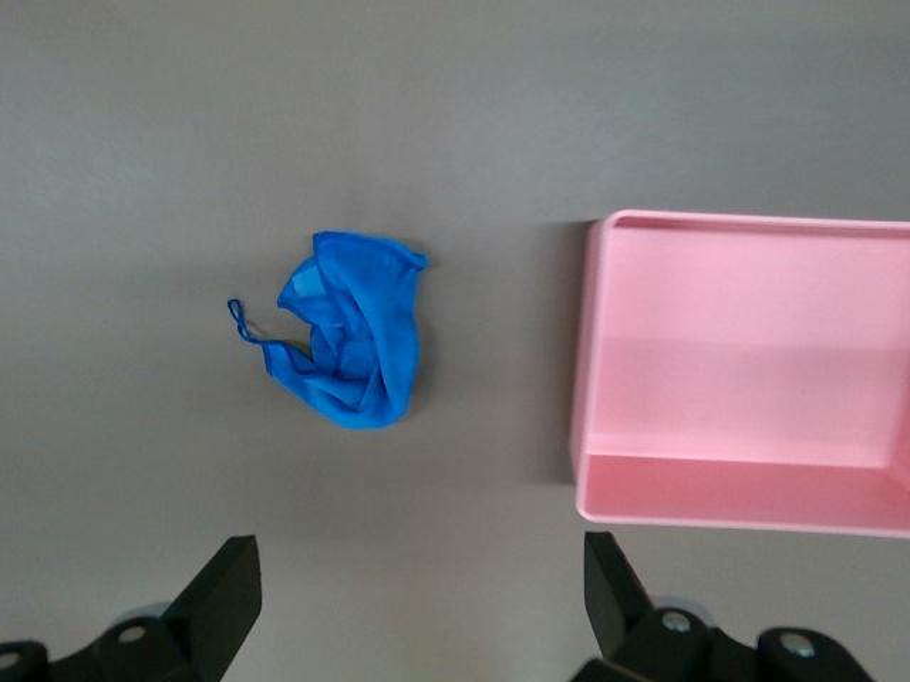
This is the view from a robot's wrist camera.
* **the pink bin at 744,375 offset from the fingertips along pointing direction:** 13.0 inches
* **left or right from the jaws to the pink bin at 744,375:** right
